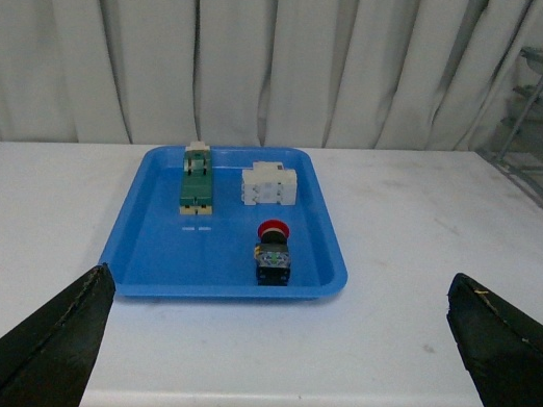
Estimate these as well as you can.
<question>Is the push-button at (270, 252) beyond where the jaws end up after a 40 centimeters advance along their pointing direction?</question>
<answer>no</answer>
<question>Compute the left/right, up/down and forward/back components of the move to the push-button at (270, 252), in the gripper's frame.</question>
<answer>2.9 centimeters right, 22.4 centimeters down and 27.7 centimeters forward</answer>
